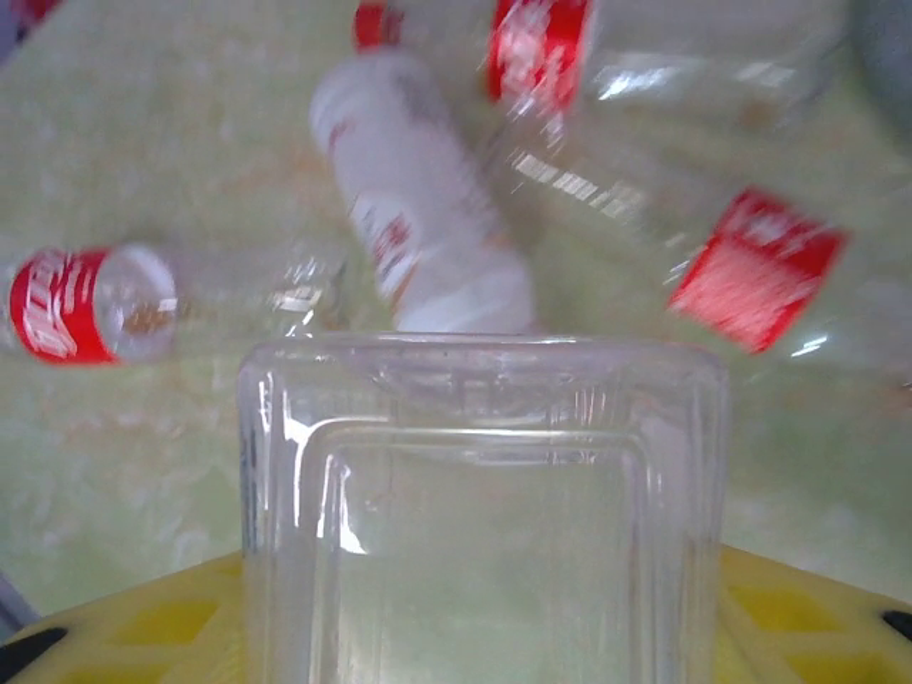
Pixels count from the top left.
[request] In the real world, how wide is the red label at pixel (x=764, y=262)? [inches]
[reply] 1.8 inches
[request] Please give distance of the red label at pixel (x=764, y=262) from the white-capped bottle at pixel (x=425, y=217). [inches]
[reply] 5.6 inches
